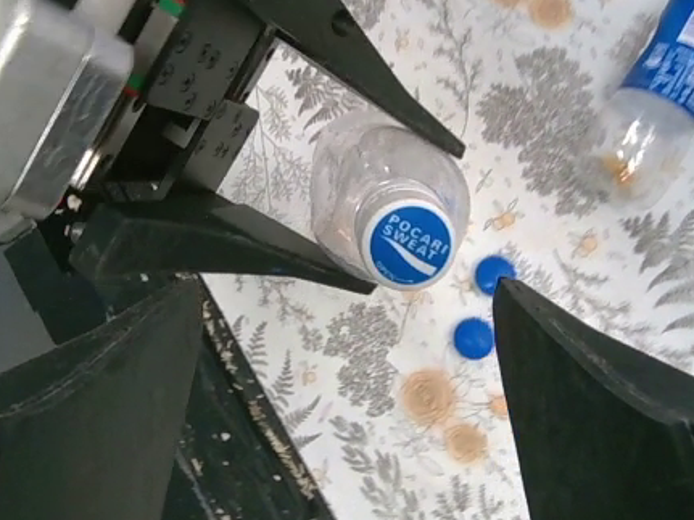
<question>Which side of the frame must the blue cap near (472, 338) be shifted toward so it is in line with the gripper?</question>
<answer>left</answer>
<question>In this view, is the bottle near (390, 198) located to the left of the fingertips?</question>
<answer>no</answer>
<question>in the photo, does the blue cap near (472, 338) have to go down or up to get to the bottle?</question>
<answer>up</answer>
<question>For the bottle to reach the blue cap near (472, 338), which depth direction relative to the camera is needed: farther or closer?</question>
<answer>farther</answer>
